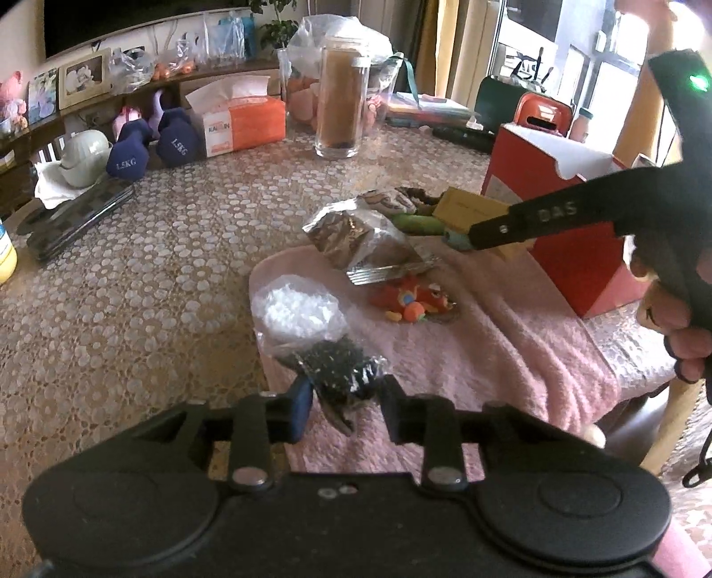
front-most of the carton at (x=467, y=206), the open red box at (x=557, y=249): The carton.
front-most of the orange toy at (x=409, y=302), point (x=252, y=183): The orange toy at (x=409, y=302).
front-most of the pink towel at (x=511, y=346), point (x=471, y=175): The pink towel at (x=511, y=346).
front-most of point (x=101, y=108), point (x=436, y=195): Point (x=436, y=195).
front-most of point (x=252, y=465), point (x=140, y=187): Point (x=252, y=465).
point (x=228, y=118) depth (from camera): 408 mm.
line length point (x=252, y=465) to the pink towel at (x=511, y=346): 215 mm.
